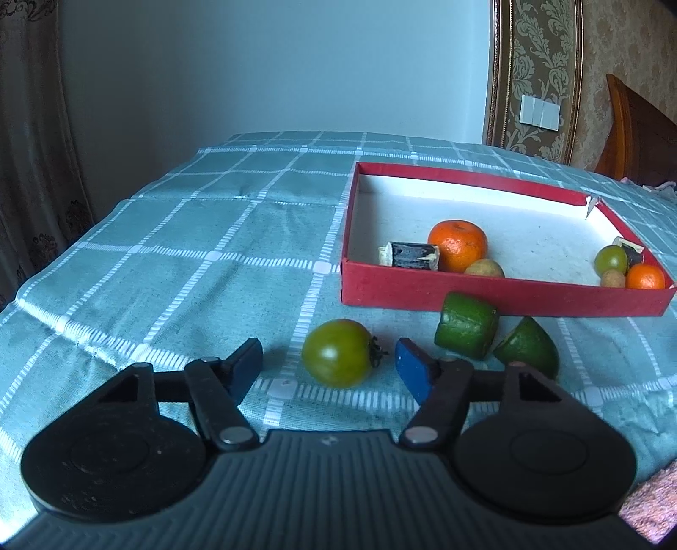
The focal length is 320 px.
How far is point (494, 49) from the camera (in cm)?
60.0
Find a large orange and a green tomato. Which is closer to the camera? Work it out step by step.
Large orange: at (461, 241), depth ≈ 19.9 cm
Green tomato: at (339, 354), depth ≈ 13.5 cm
Comparison: 13.5 < 19.9
Answer: green tomato
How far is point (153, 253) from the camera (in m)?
0.25
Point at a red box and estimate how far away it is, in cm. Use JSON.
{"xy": [544, 237], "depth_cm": 26.7}
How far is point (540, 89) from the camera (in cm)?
67.2
